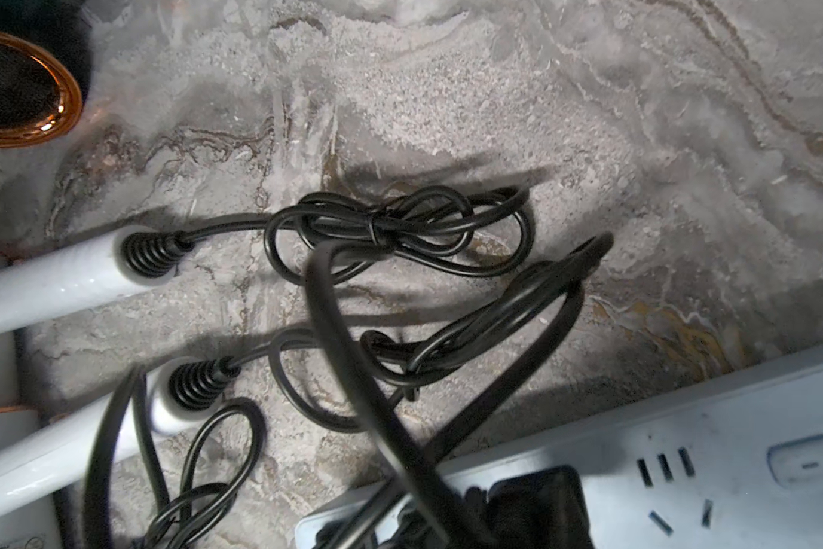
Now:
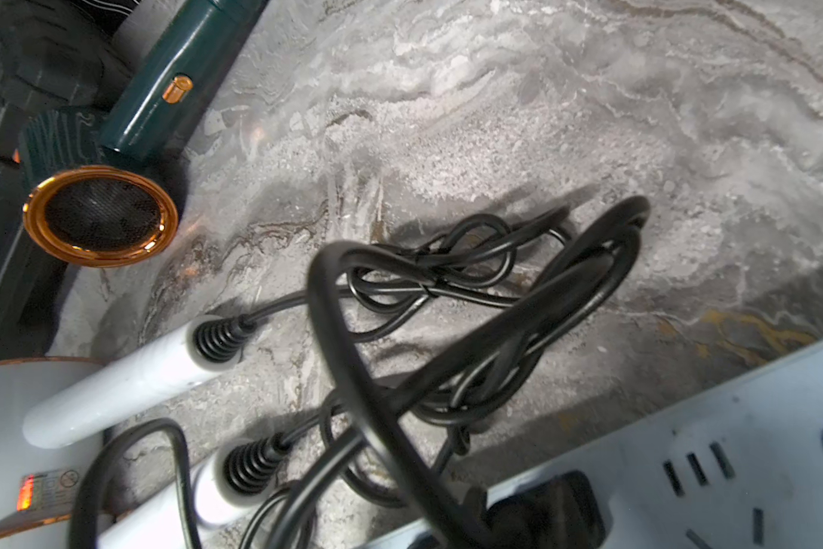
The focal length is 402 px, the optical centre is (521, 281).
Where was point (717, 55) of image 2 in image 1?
[687, 60]
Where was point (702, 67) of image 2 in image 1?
[672, 68]
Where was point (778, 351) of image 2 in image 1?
[685, 345]
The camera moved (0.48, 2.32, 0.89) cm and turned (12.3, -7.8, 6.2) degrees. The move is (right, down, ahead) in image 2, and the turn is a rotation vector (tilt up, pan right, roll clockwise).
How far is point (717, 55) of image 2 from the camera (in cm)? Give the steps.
In image 1: (687, 60)
Lens distortion: small, but non-square pixels can throw off triangulation
Depth ≈ 13.8 cm
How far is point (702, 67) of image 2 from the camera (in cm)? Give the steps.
In image 1: (672, 68)
Lens distortion: small, but non-square pixels can throw off triangulation
Depth ≈ 14.0 cm
